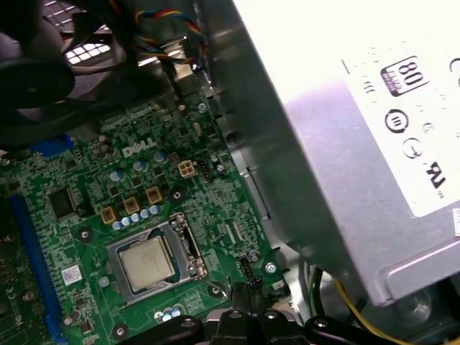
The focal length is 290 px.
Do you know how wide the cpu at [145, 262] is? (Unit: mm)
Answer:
33
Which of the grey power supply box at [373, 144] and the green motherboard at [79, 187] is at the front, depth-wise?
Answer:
grey power supply box
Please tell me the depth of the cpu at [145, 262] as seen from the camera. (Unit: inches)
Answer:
8.1
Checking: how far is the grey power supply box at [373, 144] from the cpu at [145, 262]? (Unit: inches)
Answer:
7.0
